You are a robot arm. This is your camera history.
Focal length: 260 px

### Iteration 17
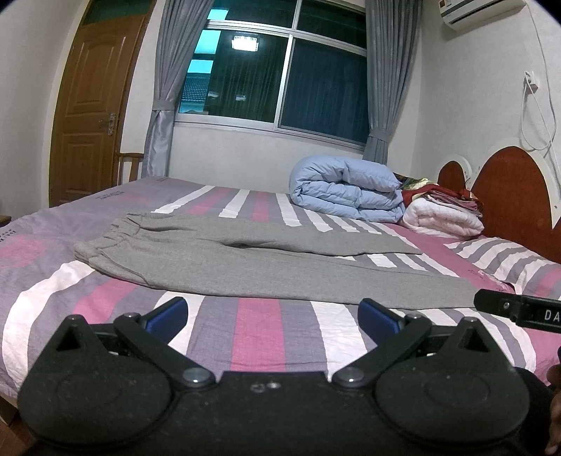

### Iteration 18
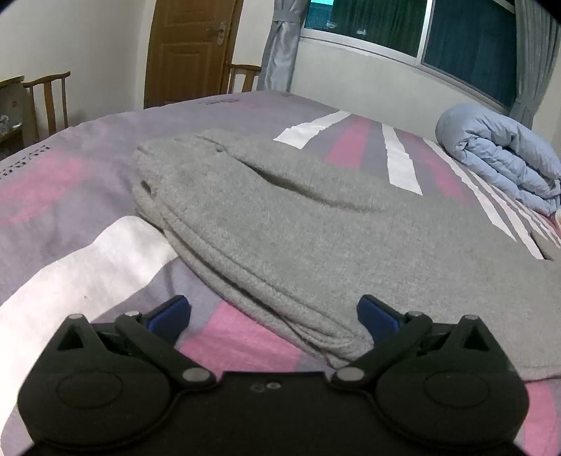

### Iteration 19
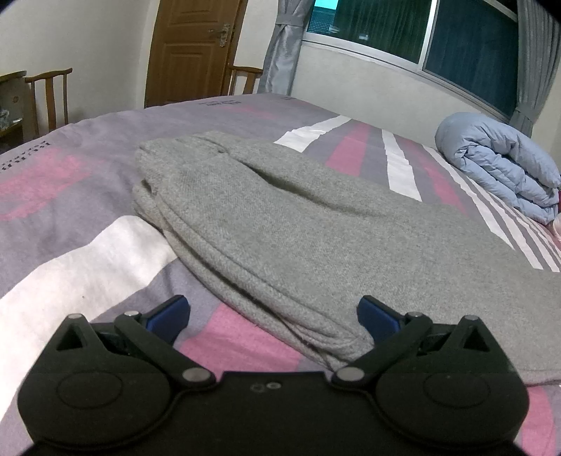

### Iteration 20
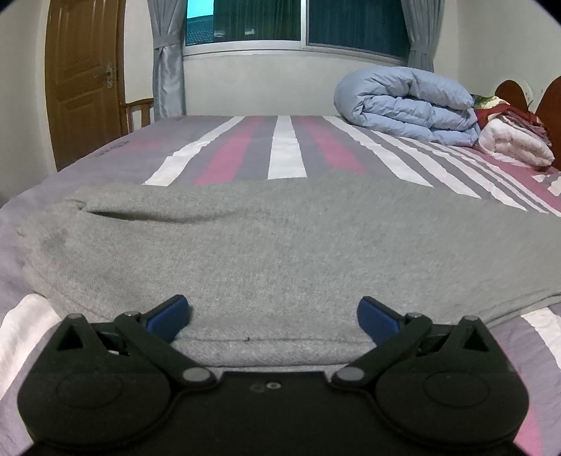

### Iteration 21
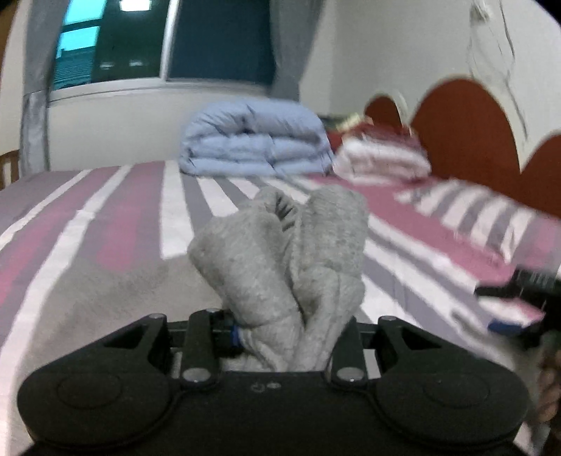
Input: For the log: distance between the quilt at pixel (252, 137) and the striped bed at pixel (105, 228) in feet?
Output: ~1.9 feet
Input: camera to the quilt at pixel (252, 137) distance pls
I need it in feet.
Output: ~2.6 feet
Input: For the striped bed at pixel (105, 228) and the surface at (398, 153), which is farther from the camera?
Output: the surface at (398, 153)
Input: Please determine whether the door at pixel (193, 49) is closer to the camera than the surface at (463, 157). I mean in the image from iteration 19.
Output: no
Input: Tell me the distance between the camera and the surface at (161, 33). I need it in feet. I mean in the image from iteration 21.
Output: ~3.8 feet
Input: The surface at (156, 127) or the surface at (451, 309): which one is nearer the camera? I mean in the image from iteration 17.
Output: the surface at (451, 309)
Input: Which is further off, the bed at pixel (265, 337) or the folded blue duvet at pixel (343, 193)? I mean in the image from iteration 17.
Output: the folded blue duvet
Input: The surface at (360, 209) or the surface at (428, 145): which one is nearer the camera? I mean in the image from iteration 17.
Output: the surface at (360, 209)
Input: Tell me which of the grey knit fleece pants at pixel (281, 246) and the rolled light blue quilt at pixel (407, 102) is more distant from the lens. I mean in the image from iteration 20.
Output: the rolled light blue quilt
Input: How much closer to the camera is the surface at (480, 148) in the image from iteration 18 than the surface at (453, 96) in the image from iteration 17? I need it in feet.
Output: 2.6 feet
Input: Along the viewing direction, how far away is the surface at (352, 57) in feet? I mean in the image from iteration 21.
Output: ~4.8 feet
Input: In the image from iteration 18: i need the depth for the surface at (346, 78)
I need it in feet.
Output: ~4.5 feet
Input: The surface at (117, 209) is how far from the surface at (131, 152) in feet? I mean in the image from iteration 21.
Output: ~3.9 feet
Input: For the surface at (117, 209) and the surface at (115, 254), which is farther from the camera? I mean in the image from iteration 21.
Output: the surface at (117, 209)
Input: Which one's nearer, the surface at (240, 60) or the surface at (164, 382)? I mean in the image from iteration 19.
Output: the surface at (164, 382)
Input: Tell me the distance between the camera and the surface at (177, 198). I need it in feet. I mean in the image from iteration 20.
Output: ~0.7 feet
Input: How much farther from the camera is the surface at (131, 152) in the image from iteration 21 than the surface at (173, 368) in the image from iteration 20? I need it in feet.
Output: 4.3 feet
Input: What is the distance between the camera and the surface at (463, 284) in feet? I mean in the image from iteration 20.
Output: ~0.5 feet
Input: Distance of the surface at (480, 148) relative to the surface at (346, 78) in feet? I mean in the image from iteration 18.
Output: ~3.5 feet
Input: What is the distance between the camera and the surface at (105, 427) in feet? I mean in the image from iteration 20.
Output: ~0.1 feet
